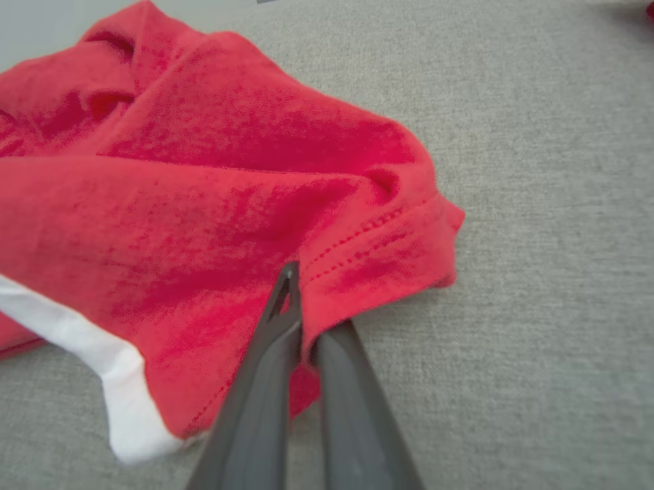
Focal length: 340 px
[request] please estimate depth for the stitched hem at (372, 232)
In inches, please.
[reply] ~3.4 in
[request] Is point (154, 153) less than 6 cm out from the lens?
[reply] nope
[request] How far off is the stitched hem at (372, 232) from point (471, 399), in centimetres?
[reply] ~5.2 cm
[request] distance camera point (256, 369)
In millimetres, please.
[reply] ~65 mm
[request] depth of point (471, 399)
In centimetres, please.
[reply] ~9.3 cm
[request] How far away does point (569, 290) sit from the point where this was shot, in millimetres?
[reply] ~104 mm
